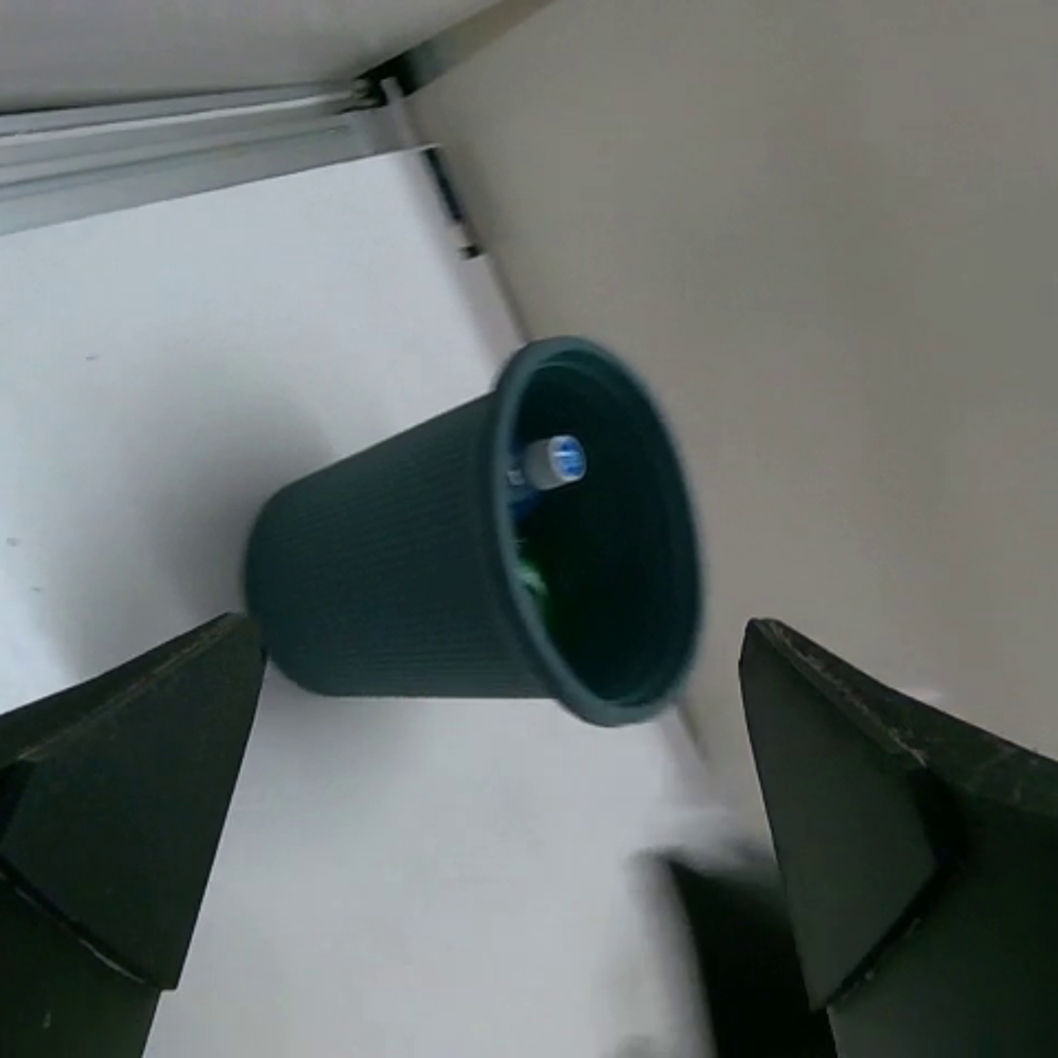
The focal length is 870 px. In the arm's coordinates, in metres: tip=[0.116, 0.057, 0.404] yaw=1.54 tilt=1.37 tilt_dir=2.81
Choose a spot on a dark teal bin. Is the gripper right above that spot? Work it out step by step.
Dark teal bin: at (384, 594)
Where the gripper would land: left of the image
Error right in the image: about 0.220 m
Error up in the image: about 0.094 m
Image right, in the arm's axes = (cos(yaw), sin(yaw)) = (cos(1.54), sin(1.54)) = (0.031, 1.000)
Image up, in the arm's axes = (-sin(yaw), cos(yaw)) = (-1.000, 0.031)
Move = error right * image right + error up * image up = 0.220 * (0.031, 1.000) + 0.094 * (-1.000, 0.031) = (-0.087, 0.223) m
New position = tip + move = (0.116, 0.057) + (-0.087, 0.223) = (0.029, 0.280) m
Distance to move = sqrt((-0.087)^2 + 0.223^2) = 0.239 m
Lined up (within 0.02 m)? 0.239 >= 0.02, so no
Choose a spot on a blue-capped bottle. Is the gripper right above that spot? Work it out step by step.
Blue-capped bottle: at (547, 463)
Where the gripper would land: left of the image
Error right in the image: about 0.291 m
Error up in the image: about 0.184 m
Image right, in the arm's axes = (cos(yaw), sin(yaw)) = (cos(1.54), sin(1.54)) = (0.031, 1.000)
Image up, in the arm's axes = (-sin(yaw), cos(yaw)) = (-1.000, 0.031)
Move = error right * image right + error up * image up = 0.291 * (0.031, 1.000) + 0.184 * (-1.000, 0.031) = (-0.175, 0.297) m
New position = tip + move = (0.116, 0.057) + (-0.175, 0.297) = (-0.059, 0.354) m
Distance to move = sqrt((-0.175)^2 + 0.297^2) = 0.345 m
Lined up (within 0.02 m)? 0.345 >= 0.02, so no
